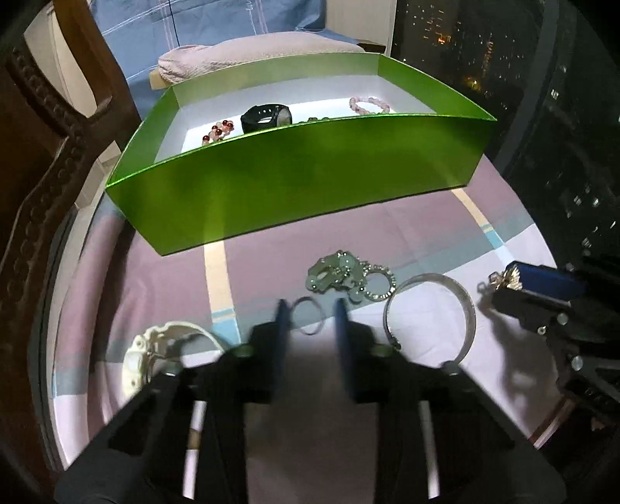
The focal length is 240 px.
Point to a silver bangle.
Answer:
(430, 309)

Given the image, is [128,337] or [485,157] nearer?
[128,337]

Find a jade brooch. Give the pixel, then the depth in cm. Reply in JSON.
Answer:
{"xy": [341, 275], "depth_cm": 13.2}

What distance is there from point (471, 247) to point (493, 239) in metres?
0.028

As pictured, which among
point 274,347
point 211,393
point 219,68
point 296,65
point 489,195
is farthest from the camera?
point 219,68

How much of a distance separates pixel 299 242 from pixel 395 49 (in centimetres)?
120.8

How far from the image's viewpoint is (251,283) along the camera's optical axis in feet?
0.455

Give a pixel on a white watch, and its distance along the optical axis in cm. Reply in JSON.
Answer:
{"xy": [154, 356], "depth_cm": 8.8}

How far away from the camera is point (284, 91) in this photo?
253mm

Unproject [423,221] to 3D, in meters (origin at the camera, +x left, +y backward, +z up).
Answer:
(-0.084, -0.161, 0.018)

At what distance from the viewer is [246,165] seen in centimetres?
11.5

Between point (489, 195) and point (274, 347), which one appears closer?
point (274, 347)

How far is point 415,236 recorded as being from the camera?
0.505 ft

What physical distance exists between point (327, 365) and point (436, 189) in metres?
0.161

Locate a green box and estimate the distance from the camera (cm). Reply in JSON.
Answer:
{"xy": [294, 182], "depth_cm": 13.3}

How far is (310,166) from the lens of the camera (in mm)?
127

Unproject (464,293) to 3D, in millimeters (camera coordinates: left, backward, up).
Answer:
(-98, -126, -30)

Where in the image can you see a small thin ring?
[309,316]

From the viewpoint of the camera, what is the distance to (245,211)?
0.464 ft

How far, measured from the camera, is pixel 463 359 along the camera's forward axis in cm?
10.4

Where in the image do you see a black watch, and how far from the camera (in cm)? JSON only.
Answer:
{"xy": [265, 116], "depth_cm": 21.8}

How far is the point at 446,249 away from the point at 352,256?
0.071m

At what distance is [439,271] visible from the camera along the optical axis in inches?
5.42
